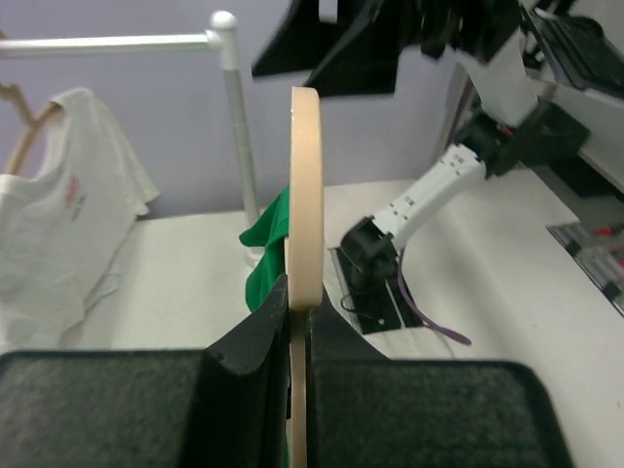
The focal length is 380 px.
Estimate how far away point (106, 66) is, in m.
0.640
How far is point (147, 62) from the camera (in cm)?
64.9
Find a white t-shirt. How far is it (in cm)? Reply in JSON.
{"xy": [68, 218], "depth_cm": 53.1}
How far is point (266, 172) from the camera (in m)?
0.851
